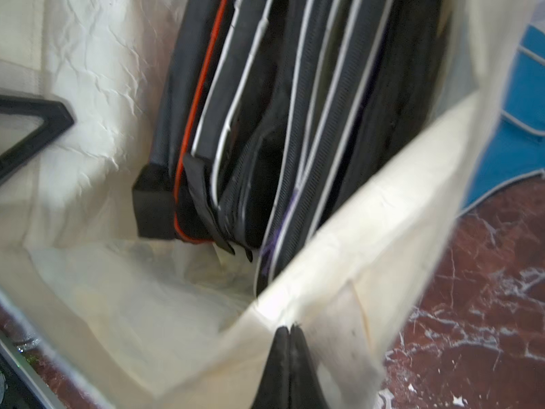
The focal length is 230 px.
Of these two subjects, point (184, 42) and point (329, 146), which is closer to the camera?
point (329, 146)

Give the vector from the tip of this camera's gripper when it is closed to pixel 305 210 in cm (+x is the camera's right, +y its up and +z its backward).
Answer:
(1.2, 4.8, -3.5)

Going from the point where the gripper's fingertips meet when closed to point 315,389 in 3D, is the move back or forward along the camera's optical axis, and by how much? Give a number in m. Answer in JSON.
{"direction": "back", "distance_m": 0.033}

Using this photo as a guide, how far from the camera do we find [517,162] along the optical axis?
24.3cm

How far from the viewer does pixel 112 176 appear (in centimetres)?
19.0

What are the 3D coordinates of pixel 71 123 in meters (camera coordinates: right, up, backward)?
(-0.141, 0.053, -0.172)

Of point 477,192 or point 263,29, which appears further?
point 477,192

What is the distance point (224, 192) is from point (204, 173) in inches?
0.64

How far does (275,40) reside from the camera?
15.1 centimetres

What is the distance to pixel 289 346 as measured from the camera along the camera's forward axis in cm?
7.9

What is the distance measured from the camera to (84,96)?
17.5cm

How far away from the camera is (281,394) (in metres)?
0.062

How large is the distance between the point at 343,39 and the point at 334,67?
13 millimetres

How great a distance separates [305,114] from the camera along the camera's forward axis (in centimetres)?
13.2

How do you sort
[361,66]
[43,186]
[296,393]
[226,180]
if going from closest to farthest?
[296,393]
[361,66]
[226,180]
[43,186]

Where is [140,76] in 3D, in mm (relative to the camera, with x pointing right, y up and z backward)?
(-103, 93, -187)

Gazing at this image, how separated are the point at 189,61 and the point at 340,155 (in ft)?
0.378

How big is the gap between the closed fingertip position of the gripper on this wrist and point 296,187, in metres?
0.073

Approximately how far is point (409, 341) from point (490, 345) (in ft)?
0.291

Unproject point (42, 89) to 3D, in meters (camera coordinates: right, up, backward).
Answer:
(-0.154, 0.072, -0.165)

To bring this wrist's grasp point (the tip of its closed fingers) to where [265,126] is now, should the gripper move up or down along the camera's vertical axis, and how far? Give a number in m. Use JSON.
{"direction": "up", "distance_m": 0.095}

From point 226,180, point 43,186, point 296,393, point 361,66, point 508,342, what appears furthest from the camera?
point 508,342

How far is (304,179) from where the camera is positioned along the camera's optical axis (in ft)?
0.428

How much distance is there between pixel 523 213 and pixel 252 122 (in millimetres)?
343

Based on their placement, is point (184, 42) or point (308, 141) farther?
point (184, 42)

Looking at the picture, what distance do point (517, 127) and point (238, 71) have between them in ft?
1.032

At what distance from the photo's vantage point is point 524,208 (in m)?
0.260
